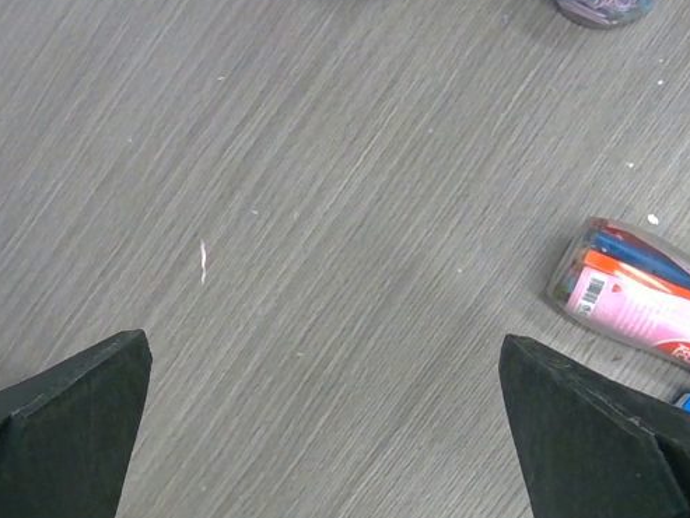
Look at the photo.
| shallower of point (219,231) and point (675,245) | point (675,245) |
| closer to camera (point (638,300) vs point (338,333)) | point (638,300) |
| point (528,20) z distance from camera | 33.0 centimetres |
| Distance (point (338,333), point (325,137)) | 11.2 centimetres |
